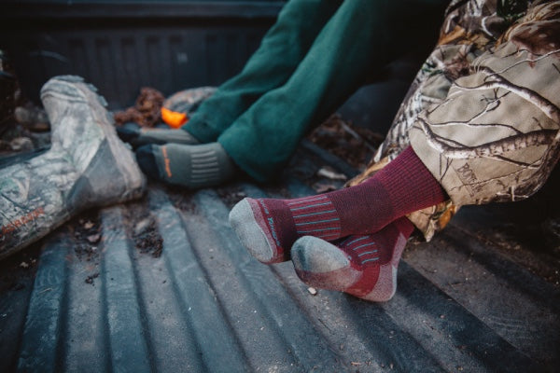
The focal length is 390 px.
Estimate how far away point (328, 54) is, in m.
0.818
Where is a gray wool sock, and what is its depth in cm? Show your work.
Location: (187, 164)
Endpoints: (136, 158), (235, 169)
Apparent size = sqrt((235 - 136)^2 + (169 - 158)^2) = 100 px
True size: about 22.0 cm
Depth = focal length * true size / apparent size = 390 * 22.0 / 100 = 85.8 cm
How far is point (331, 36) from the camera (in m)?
0.816
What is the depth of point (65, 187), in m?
0.733
